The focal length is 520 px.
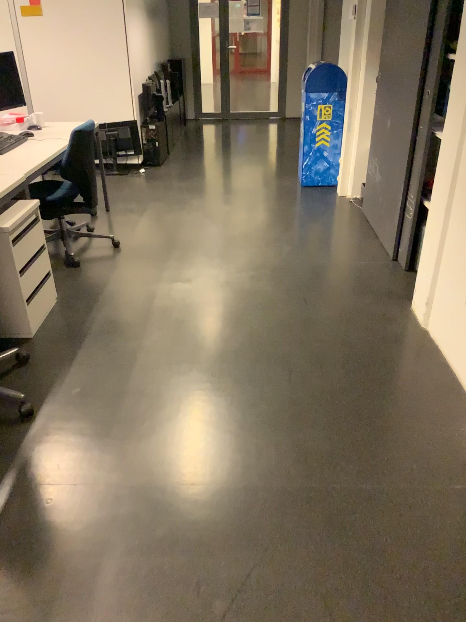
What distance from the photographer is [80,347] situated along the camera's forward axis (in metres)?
2.62

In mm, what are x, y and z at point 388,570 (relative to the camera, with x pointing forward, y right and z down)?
(1543, 467, 796)

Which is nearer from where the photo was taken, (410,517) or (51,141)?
(410,517)

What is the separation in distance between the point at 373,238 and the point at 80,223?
2266 millimetres

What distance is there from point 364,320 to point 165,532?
1617mm

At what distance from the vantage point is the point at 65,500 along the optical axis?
1778 millimetres

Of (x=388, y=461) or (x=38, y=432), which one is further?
(x=38, y=432)

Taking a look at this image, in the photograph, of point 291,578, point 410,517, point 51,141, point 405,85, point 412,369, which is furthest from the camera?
point 51,141

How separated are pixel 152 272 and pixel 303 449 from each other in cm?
180

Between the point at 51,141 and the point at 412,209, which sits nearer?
the point at 412,209

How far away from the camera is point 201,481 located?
1851 mm

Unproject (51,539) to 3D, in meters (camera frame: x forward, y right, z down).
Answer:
(1.65, -0.58, 0.75)

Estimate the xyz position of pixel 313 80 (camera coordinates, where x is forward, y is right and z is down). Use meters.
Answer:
(4.72, 0.74, -2.04)

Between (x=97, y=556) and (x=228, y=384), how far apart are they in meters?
0.95

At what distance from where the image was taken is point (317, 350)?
2.58 metres

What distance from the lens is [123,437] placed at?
2.05 metres

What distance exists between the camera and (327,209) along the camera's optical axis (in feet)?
14.6

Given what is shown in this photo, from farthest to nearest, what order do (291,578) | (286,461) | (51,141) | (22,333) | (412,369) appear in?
(51,141)
(22,333)
(412,369)
(286,461)
(291,578)

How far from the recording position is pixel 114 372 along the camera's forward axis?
244 cm

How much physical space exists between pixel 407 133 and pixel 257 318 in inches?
60.9

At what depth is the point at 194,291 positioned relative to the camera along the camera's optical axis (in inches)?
124

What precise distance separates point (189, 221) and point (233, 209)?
17.9 inches

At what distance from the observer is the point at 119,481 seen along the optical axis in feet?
6.07
